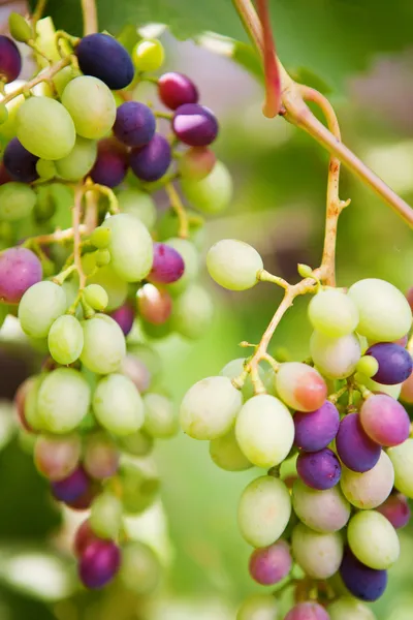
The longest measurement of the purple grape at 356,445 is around 1.7 cm.
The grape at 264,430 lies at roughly 31.6 cm from the camera.
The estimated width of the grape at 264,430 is 1.7 cm.
